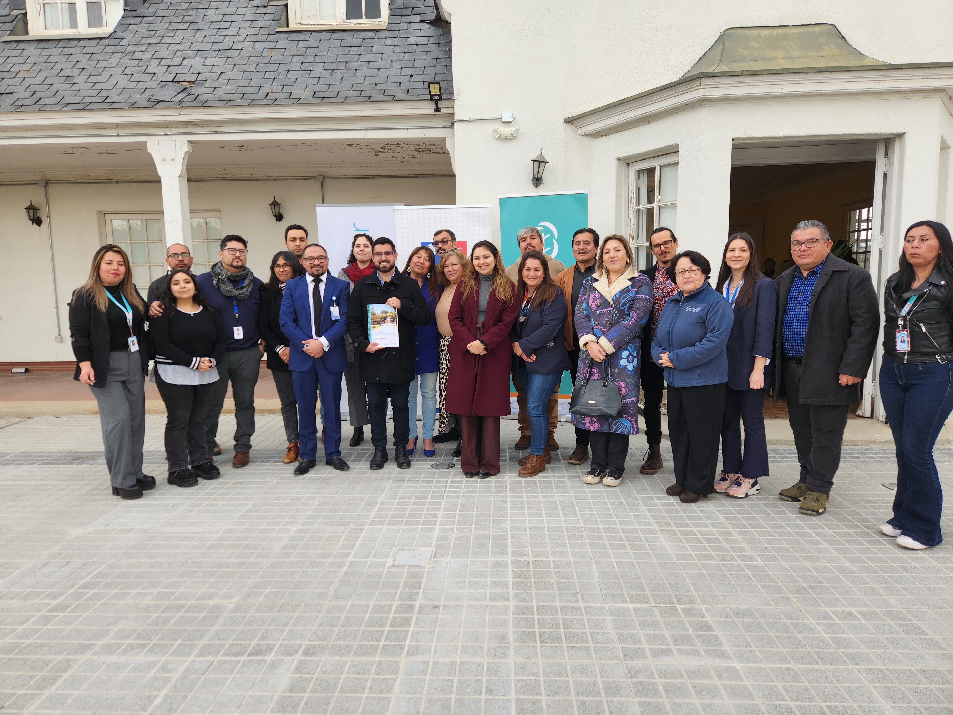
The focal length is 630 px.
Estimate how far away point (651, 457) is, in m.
4.394
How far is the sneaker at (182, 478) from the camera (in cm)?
434.0
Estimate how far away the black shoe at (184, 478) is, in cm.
434.0
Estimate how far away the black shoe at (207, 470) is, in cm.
451.6
